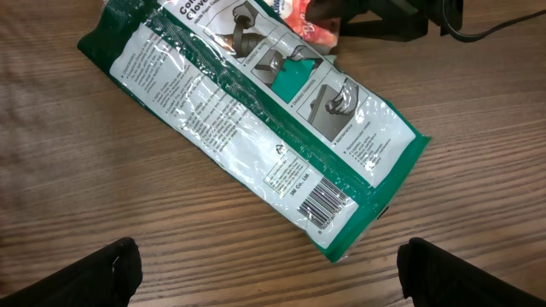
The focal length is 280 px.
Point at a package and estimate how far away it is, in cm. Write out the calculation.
Location: (316, 143)
Edge pixels: (206, 154), (300, 39)
Size in the image = √((300 − 206)² + (154 − 39)²) = 149 px
Physical size ≈ 12.1 cm
Depth = focal length × physical size ÷ size in the image = 280 × 12.1 ÷ 149 = 22.7 cm
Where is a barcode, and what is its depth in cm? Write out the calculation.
Location: (325, 201)
Edge pixels: (310, 220), (336, 187)
Size in the image = √((336 − 310)² + (220 − 187)²) = 42 px
Physical size ≈ 3.5 cm
Depth = focal length × physical size ÷ size in the image = 280 × 3.5 ÷ 42 = 23.3 cm
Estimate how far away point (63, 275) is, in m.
0.07
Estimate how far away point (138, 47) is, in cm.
21.8
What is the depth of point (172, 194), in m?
0.25
